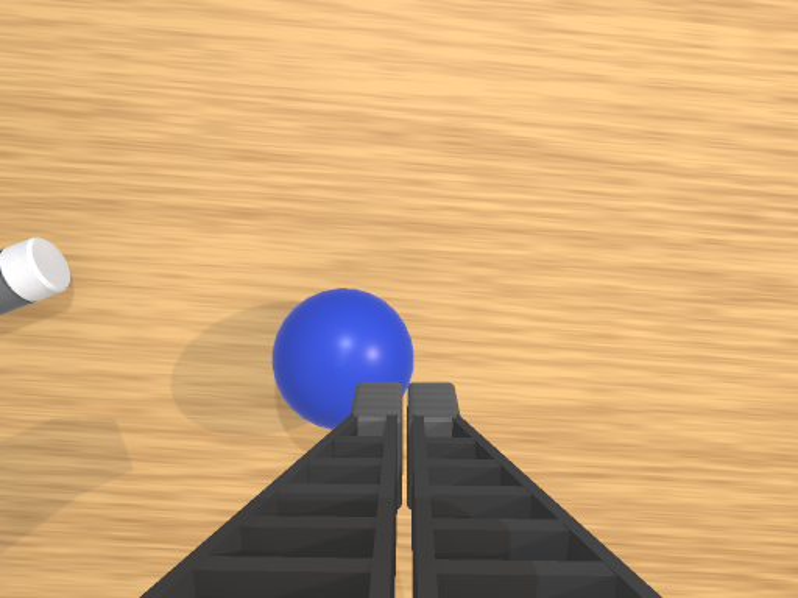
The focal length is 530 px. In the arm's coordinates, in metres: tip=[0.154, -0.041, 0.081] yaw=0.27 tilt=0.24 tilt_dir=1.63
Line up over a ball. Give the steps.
Ball: pixel (338, 352)
Going straight down, the gripper lands at: (397, 378)
Gap right in the picture ≈ -0.015 m
Gap up in the picture ≈ 0.008 m
Picture right, in the arm's axes = (cos(yaw), sin(yaw)) = (cos(0.27), sin(0.27)) = (0.964, 0.267)
Picture up, in the arm's axes = (-sin(yaw), cos(yaw)) = (-0.267, 0.964)
Move = gap right * picture right + gap up * picture up = -0.015 * (0.964, 0.267) + 0.008 * (-0.267, 0.964) = (-0.017, 0.004) m
Target = tip + move = (0.154, -0.041) + (-0.017, 0.004) = (0.137, -0.037) m
Length of the move = sqrt((-0.017)^2 + 0.004^2) = 0.017 m
Lined up before the move (within 0.02 m)? 0.017 < 0.02, so yes
